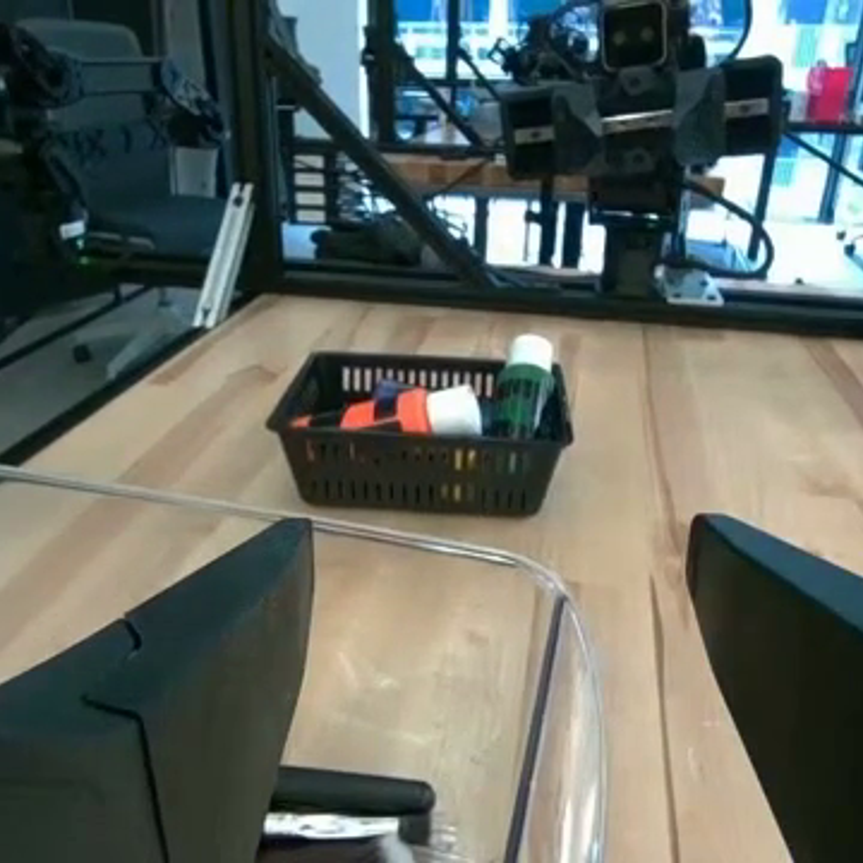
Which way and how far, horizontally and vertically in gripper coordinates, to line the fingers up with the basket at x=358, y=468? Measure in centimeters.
Left: 5.8 cm, down: 10.6 cm.
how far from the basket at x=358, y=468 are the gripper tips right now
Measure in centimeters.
30.4 cm.
